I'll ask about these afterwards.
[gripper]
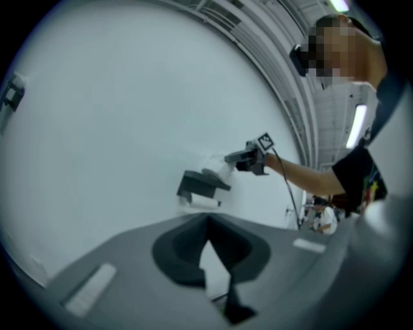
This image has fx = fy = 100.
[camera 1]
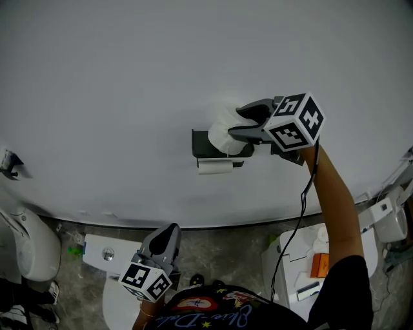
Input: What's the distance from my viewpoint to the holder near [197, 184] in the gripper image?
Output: Somewhere near 15.1 inches.
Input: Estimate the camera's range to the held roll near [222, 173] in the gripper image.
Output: 13.2 inches, roughly.
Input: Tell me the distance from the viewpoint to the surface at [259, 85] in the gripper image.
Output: Its depth is about 33.3 inches.
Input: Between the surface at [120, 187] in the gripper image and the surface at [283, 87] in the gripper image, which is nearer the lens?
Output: Pretty sure it's the surface at [120, 187] in the gripper image.
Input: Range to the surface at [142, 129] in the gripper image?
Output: About 11.1 inches from the camera.
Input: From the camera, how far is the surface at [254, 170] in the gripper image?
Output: It's 13.8 inches away.
